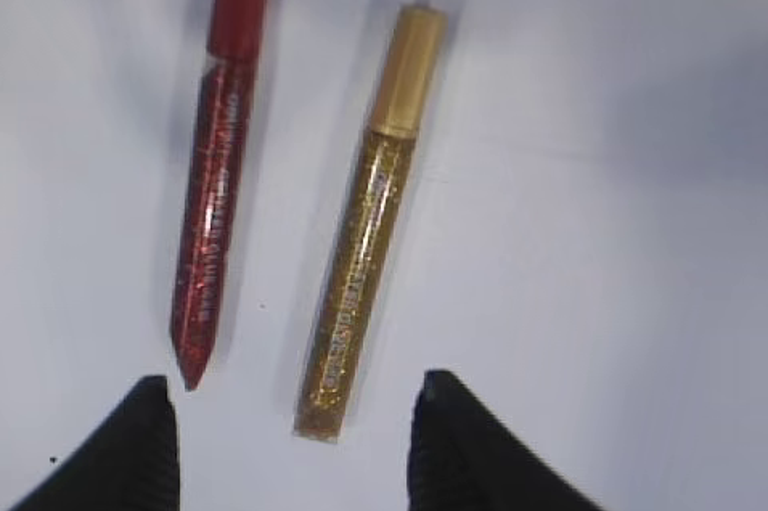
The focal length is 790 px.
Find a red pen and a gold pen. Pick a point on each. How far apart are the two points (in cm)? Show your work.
Red pen: pixel (216, 249), depth: about 22.0 cm
Gold pen: pixel (370, 227), depth: about 21.1 cm
Difference across the image: about 4.3 cm
Depth difference = 22.0 - 21.1 = 0.9 cm
Distance = sqrt(difference across the image^2 + depth difference^2) = sqrt(4.3^2 + 0.9^2) = 4.4 cm
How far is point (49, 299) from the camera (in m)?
0.242
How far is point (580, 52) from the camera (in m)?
0.204
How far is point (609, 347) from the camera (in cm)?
22.9
